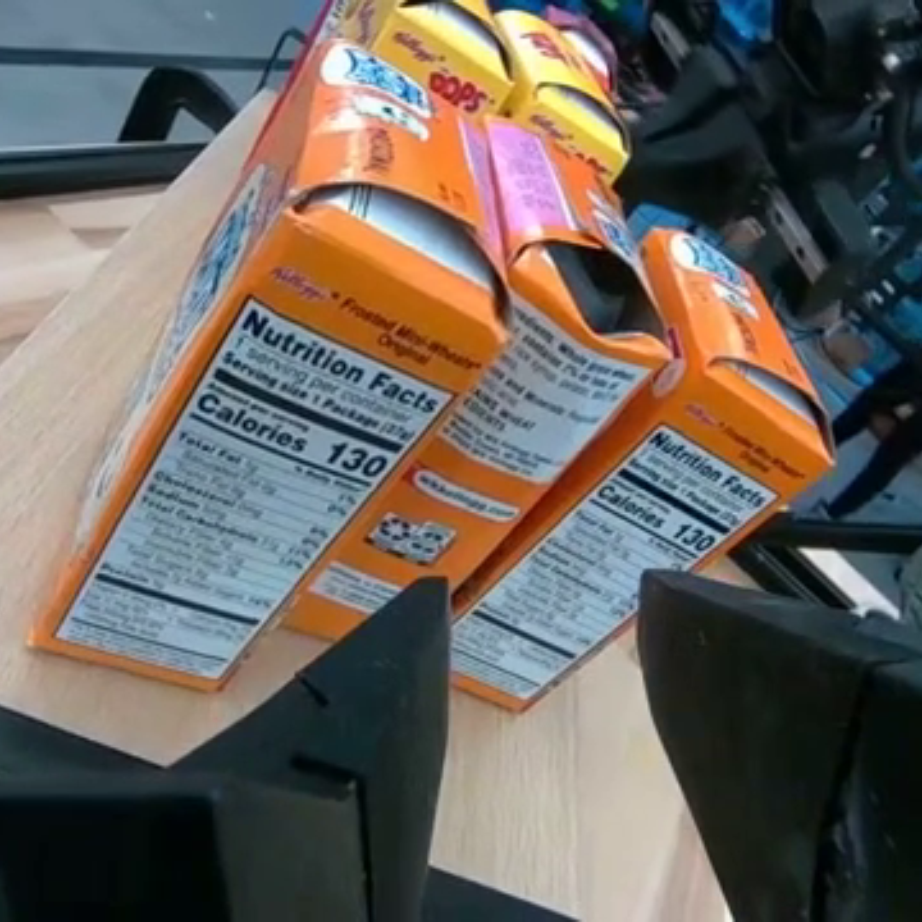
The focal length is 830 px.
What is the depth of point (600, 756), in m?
0.49
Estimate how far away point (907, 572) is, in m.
0.61
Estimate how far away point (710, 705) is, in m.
0.08
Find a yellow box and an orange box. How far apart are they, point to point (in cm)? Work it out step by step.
Yellow box: at (557, 103), depth: about 21.7 cm
Orange box: at (710, 449), depth: about 18.0 cm
Difference in the image plane: about 9.6 cm
Depth difference = 21.7 - 18.0 = 3.7 cm
Total distance = sqrt(difference in the image plane^2 + depth difference^2) = sqrt(9.6^2 + 3.7^2) = 10.3 cm
